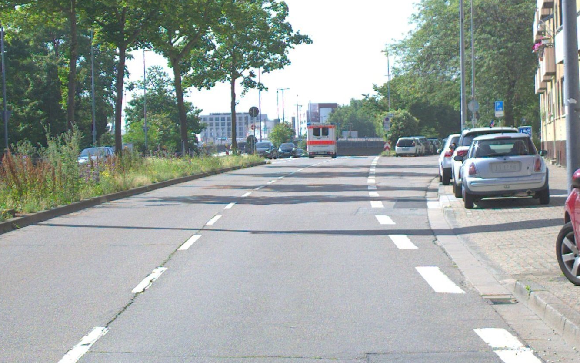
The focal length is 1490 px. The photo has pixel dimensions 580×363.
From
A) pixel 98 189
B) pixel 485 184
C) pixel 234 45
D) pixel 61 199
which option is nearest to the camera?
pixel 485 184

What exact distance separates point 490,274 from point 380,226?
9.06 m

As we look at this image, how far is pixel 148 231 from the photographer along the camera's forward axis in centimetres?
2497

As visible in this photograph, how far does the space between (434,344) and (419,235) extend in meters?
12.7

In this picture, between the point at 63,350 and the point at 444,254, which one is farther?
the point at 444,254

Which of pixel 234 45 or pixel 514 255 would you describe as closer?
pixel 514 255

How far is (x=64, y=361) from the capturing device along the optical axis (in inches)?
409

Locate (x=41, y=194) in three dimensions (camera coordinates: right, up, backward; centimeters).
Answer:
(-507, -26, -3027)

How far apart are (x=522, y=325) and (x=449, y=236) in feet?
37.7

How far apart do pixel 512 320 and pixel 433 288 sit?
9.18ft

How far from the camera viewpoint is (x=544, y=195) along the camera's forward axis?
28807mm

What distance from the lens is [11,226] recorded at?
81.2 ft

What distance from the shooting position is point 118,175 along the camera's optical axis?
3871 cm

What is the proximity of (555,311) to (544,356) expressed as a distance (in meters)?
1.81

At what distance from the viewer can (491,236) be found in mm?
22944

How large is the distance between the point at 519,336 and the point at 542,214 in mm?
16149

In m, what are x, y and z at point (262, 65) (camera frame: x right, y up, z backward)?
(-1.45, 6.07, -78.07)

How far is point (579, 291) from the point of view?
44.8 feet

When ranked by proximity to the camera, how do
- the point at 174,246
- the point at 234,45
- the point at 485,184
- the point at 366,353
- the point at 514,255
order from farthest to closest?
the point at 234,45 → the point at 485,184 → the point at 174,246 → the point at 514,255 → the point at 366,353

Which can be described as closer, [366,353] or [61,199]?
[366,353]

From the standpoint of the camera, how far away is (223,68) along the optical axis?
261ft

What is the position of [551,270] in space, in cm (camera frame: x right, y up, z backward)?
(296, -101, -1693)

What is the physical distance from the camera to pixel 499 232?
23700 mm
